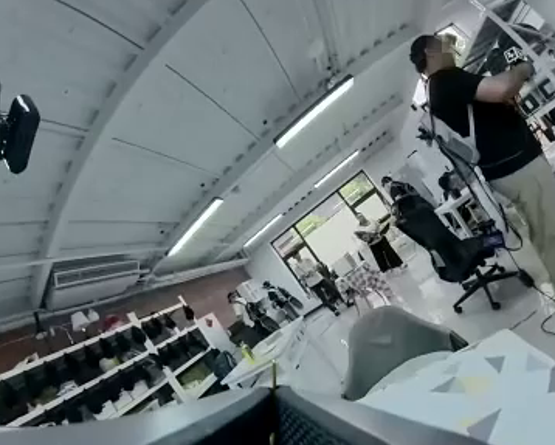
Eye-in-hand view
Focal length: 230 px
Does point (95, 410) lie farther from the camera than point (109, 366)? True or false?
False.
Depth to point (144, 124), please. Measure in metres.
Roughly 1.92m.
Tell me the distance from the viewpoint to point (155, 382). Measure in metres.
Roughly 2.21m.
For this image, determine the depth of point (320, 166). Measure in metres.
Roughly 4.78m.
Determine whether point (89, 298) is positioned at a distance of less than 4m from the camera. True or false?
True.
I want to know how far point (481, 269) is from the camera. Measure in metres.
Roughly 1.80m.
In the actual world, point (155, 382) is how far from point (481, 269) (metres)?
Roughly 3.81m.
